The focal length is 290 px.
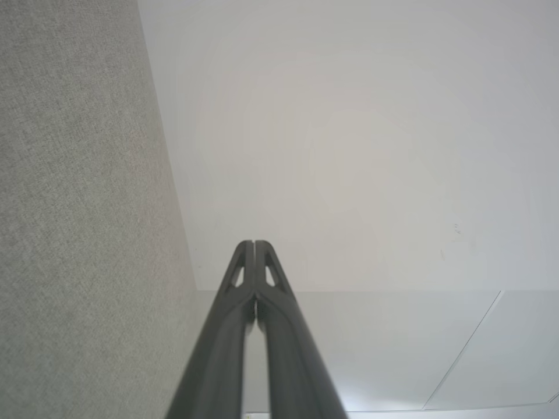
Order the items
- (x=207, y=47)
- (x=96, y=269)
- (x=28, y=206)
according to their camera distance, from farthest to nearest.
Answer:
(x=207, y=47)
(x=96, y=269)
(x=28, y=206)

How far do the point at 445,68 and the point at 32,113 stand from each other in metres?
0.448

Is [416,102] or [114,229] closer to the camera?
[114,229]

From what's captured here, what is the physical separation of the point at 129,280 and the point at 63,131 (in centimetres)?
14.4

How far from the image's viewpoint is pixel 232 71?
1.221 ft

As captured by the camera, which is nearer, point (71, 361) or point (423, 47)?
point (71, 361)

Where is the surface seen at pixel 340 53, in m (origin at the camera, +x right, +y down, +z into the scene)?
(0.076, -0.195, 0.368)

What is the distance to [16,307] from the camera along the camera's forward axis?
0.457ft

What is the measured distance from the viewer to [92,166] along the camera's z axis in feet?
0.692

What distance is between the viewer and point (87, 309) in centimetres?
19.7

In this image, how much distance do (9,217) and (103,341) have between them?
0.423 ft

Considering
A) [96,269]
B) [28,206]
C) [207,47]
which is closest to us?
[28,206]

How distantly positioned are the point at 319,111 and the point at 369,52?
0.296ft

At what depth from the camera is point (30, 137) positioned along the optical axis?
15.3 cm

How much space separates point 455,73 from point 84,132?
441mm

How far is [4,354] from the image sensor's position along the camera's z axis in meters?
0.130

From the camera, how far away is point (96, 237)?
0.211 m

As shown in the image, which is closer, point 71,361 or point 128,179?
point 71,361

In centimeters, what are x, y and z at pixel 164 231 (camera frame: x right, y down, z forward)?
(-15.0, 2.9, 36.5)

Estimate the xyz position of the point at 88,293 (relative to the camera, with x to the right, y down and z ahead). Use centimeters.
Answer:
(-14.1, 6.2, 19.8)

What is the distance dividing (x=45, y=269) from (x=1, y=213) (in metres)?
0.044

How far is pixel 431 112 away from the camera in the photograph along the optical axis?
16.18 inches

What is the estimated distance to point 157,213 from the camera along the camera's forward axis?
13.58 inches
